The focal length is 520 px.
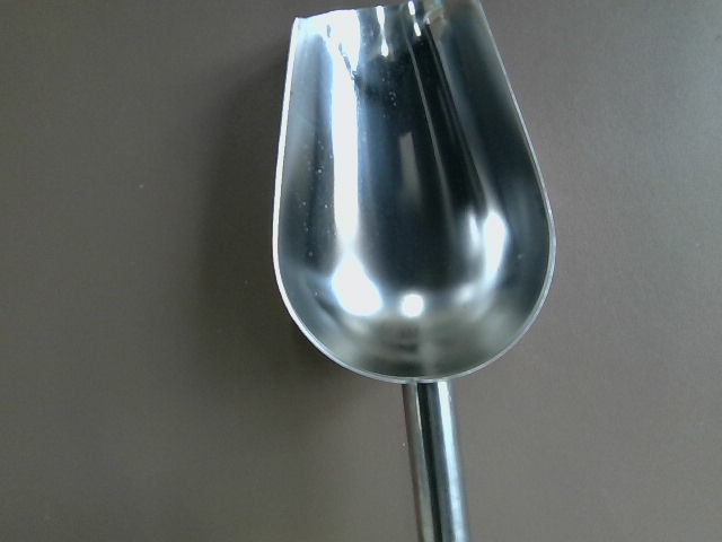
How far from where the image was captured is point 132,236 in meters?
0.22

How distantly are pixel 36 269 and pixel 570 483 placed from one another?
0.25m

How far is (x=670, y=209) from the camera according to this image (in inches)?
8.22

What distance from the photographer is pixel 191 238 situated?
0.22 meters

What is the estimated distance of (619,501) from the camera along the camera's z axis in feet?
0.73

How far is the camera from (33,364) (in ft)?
0.75

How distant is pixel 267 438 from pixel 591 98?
0.637ft

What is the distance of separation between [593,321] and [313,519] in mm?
148

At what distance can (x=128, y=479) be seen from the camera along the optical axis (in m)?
0.23

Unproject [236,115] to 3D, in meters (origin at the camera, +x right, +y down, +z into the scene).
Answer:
(-0.052, -0.063, 0.214)

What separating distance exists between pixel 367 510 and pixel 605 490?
0.10 metres

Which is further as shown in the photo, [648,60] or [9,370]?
[9,370]

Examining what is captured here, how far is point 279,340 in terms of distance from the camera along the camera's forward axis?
0.732ft

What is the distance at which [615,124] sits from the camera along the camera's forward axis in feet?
0.68

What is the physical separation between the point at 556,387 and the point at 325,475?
0.11 meters

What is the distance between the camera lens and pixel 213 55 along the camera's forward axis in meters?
0.21

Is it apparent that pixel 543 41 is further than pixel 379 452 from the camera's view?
No

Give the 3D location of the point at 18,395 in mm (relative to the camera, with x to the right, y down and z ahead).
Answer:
(-153, 56, 231)

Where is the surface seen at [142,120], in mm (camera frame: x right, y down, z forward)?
(-91, -62, 216)

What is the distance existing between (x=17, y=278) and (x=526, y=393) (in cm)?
22.4

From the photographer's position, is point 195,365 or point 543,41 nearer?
point 543,41
